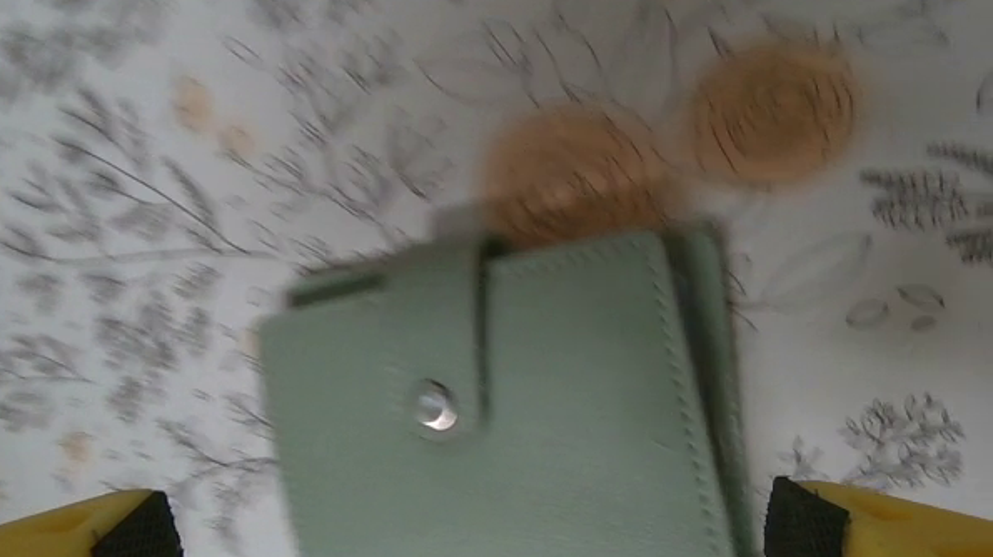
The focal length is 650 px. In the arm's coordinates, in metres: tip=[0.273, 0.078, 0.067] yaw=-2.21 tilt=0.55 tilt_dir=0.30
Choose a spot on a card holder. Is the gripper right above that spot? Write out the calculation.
Card holder: pixel (509, 427)
Spot straight below the gripper: (556, 426)
Offset right in the image ~ -0.010 m
Offset up in the image ~ -0.002 m
Image right, in the arm's axes = (cos(yaw), sin(yaw)) = (cos(-2.21), sin(-2.21)) = (-0.597, -0.803)
Image up, in the arm's axes = (-sin(yaw), cos(yaw)) = (0.803, -0.597)
Move = offset right * image right + offset up * image up = -0.010 * (-0.597, -0.803) + (-0.002) * (0.803, -0.597) = (0.004, 0.009) m
Goal = tip + move = (0.273, 0.078) + (0.004, 0.009) = (0.277, 0.087) m
Distance to move = sqrt(0.004**2 + 0.009**2) = 0.010 m
Lined up (within 0.02 m)? 0.010 < 0.02, so yes
